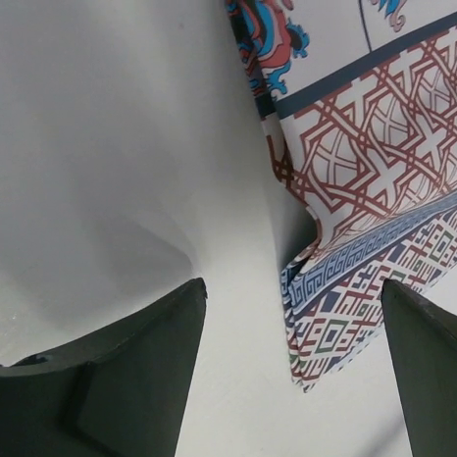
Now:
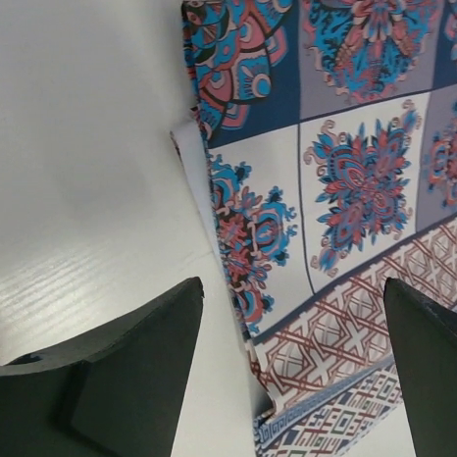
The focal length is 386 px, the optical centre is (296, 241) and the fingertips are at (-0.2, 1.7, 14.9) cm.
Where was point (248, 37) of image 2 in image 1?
out of view
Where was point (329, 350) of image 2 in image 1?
[394, 153]
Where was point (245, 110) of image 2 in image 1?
out of view
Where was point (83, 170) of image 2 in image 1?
out of view
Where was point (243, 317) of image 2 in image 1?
[256, 58]
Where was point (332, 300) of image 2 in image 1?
[397, 74]
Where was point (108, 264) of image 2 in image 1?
out of view
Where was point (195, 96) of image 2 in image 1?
out of view
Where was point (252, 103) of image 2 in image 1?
out of view
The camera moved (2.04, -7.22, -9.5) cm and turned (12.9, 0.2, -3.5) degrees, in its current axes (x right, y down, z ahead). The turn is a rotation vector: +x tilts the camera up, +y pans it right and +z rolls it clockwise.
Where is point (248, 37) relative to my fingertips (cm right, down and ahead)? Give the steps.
Same point in image 1: out of view, so can't triangulate
Depth by eye: about 16.8 cm
Right of the camera = (x - centre x) * depth / focal length = (248 - 296) * 16.8 / 386 = -2.1 cm
Down from the camera = (y - centre y) * depth / focal length = (37 - 241) * 16.8 / 386 = -8.9 cm
From the fingertips = (right, down, depth) - fingertips = (-2.1, -8.9, 16.8) - (-0.2, 1.7, 14.9) = (-1.9, -10.6, 1.9) cm
If I closed now, would that point be between the fingertips? no
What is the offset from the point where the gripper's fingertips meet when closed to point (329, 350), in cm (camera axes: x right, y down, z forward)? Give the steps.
Same point in image 1: (394, 153)
Lens distortion: small
Without the rotation = (394, 153) rotated by (-12.9, -0.2, 3.5) degrees = (393, 247)
Disparity in y = 247 - 350 = -103 px
Pixels from centre = 247 - 241 = 6 px
Depth = (focal length * move down - pixels from centre * move ahead) / disparity = (386 * (-7.22) - 6 * (-9.5)) / (-103) = (-2786.92 - (-57)) / (-103) = -2729.92 / (-103) = 26.5 cm
Right of the camera = (x - centre x) * depth / focal length = (329 - 296) * 26.5 / 386 = 2.3 cm
Down from the camera = (y - centre y) * depth / focal length = (350 - 241) * 26.5 / 386 = 7.5 cm
From the fingertips = (right, down, depth) - fingertips = (2.3, 7.5, 26.5) - (-0.2, 1.7, 14.9) = (2.5, 5.8, 11.6) cm
If I closed now, would that point be between the fingertips? no
